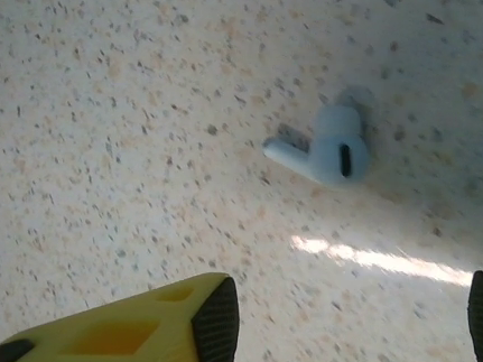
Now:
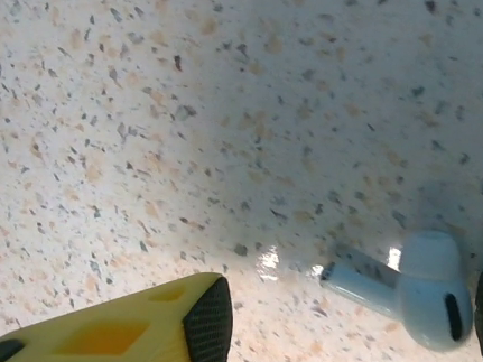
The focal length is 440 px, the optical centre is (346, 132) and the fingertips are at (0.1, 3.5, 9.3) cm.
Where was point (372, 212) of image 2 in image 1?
[305, 95]
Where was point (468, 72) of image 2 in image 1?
out of view
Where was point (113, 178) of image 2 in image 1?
[127, 74]
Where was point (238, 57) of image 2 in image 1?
out of view
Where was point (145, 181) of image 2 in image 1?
[149, 76]
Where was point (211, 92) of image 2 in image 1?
[199, 3]
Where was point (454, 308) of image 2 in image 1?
[346, 154]
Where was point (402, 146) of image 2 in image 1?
[327, 41]
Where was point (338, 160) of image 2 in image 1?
[283, 54]
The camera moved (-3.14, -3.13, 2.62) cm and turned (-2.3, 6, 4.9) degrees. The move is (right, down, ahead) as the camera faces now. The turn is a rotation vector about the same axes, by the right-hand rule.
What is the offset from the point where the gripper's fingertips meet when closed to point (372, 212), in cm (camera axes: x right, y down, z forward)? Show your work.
Match in image 1: (305, 95)
Lens distortion: small
With the camera's turn undone = (305, 95) rotated by (2.3, -6, -4.9) degrees = (254, 82)
Shift in y = 82 - 212 = -130 px
Pixels from centre = 82 - 132 = -50 px
Depth = (focal length · move down - pixels from centre · move ahead) / shift = (440 · (-3.13) - (-50) · 2.62) / (-130) = (-1377.2 - (-131)) / (-130) = -1246.2 / (-130) = 9.6 cm
Right of the camera = (x - centre x) · depth / focal length = (372 - 346) · 9.6 / 440 = 0.6 cm
Down from the camera = (y - centre y) · depth / focal length = (212 - 132) · 9.6 / 440 = 1.7 cm
From the fingertips = (right, down, depth) - fingertips = (0.6, 1.7, 9.6) - (0.1, 3.5, 9.3) = (0.5, -1.8, 0.3) cm
Between the fingers? maybe
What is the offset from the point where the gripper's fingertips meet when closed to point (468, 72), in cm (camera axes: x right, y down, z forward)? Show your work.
Match in image 1: out of view, so can't triangulate
Depth by eye ≈ 8.4 cm
Right of the camera = (x - centre x) · depth / focal length = (468 - 346) · 8.4 / 440 = 2.3 cm
Down from the camera = (y - centre y) · depth / focal length = (72 - 132) · 8.4 / 440 = -1.1 cm
From the fingertips = (right, down, depth) - fingertips = (2.3, -1.1, 8.4) - (0.1, 3.5, 9.3) = (2.2, -4.6, -0.9) cm
Between the fingers? no
